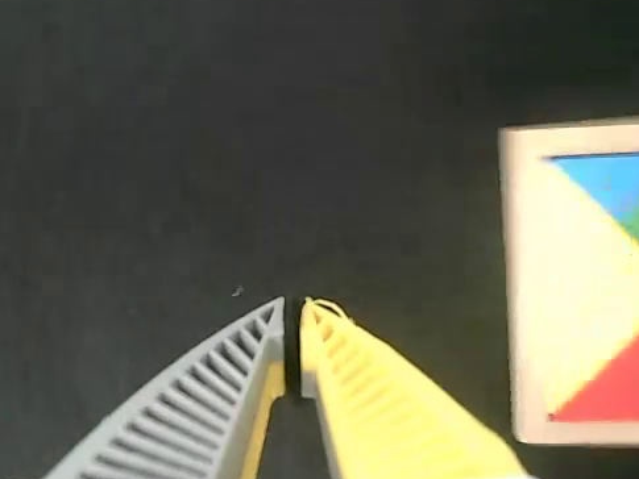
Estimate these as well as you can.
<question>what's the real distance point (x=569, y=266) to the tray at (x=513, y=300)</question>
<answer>That's roughly 2.4 centimetres.</answer>
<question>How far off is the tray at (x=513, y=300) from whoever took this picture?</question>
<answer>Looks like 22.4 centimetres.</answer>
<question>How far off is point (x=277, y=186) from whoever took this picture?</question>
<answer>Roughly 22.5 centimetres from the viewpoint.</answer>
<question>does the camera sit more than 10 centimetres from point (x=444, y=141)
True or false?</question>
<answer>True.</answer>
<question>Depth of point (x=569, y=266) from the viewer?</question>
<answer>Maybe 21.9 centimetres.</answer>
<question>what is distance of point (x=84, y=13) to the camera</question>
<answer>Around 21.8 centimetres.</answer>
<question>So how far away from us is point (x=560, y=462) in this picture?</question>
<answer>Point (x=560, y=462) sits about 23.5 centimetres away.</answer>
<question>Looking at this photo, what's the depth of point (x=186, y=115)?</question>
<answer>The depth is 22.3 centimetres.</answer>
